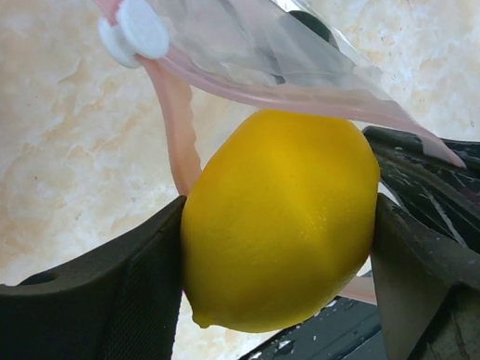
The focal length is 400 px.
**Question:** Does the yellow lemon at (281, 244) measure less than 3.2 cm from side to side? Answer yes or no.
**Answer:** No.

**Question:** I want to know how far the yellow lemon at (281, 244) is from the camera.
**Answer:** 112 mm.

